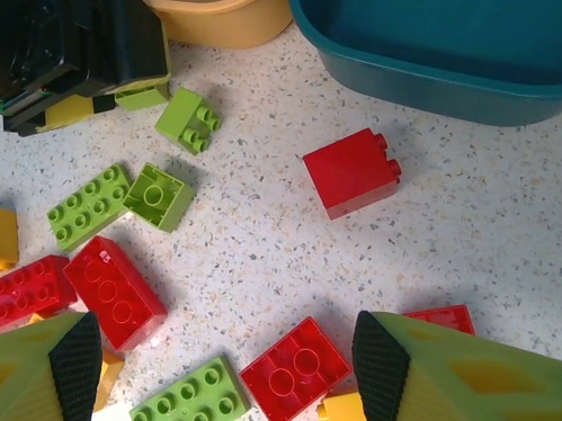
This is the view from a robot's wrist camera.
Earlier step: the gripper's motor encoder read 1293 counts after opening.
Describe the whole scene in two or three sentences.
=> Toy building bricks in red, lime green and yellow-orange lie spread over a light speckled surface, some with studs up and others turned on their sides or over. A teal container sits at the top right and part of an orange one is at the top, beside a black object in the top left corner. Two gripper fingers with yellow-green faces reach in from the bottom corners.
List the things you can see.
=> toy bricks, teal container, orange container, gripper fingers, dark object, speckled surface
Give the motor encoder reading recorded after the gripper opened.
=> 1293 counts
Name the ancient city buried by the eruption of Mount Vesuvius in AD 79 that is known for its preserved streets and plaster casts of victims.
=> Pompeii
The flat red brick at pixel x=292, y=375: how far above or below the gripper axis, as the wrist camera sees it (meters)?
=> down 0.114
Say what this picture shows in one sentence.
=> Red, green and yellow-orange toy building bricks are scattered on a pale speckled surface, with a gripper's fingers at the bottom and containers at the top.
